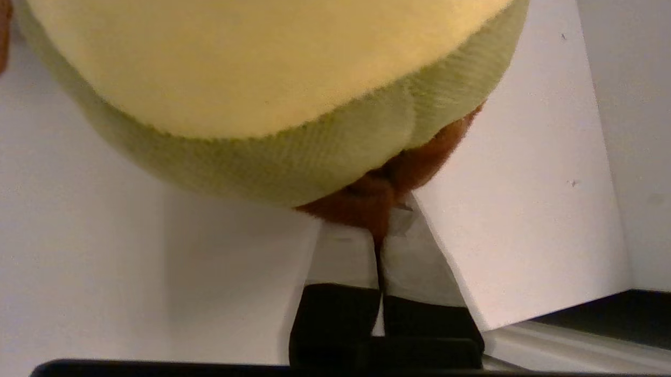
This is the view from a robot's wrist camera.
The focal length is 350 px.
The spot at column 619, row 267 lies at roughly 23 centimeters from the camera.
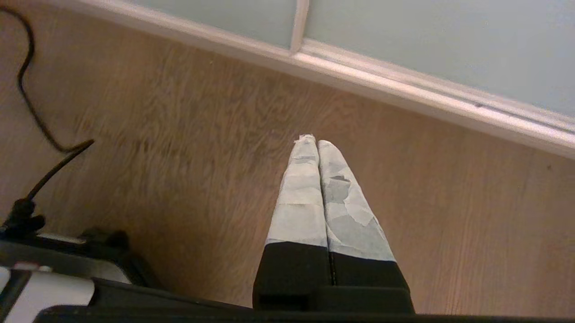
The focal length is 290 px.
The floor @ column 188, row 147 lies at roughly 70 centimeters from the camera.
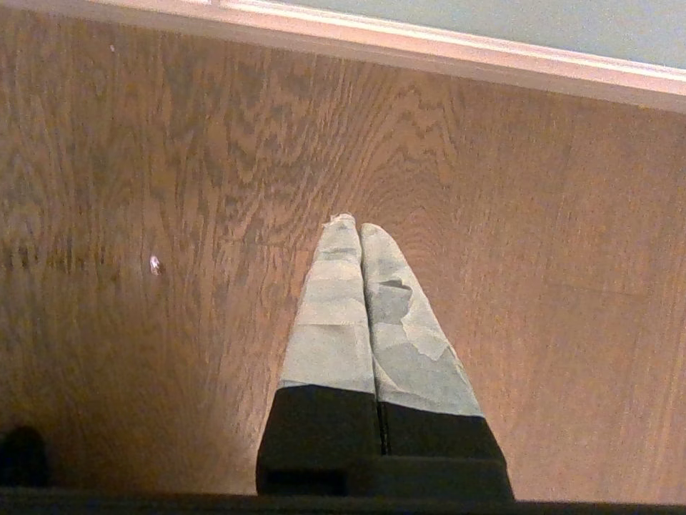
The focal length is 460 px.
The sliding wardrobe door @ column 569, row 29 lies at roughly 41 centimeters from the camera.
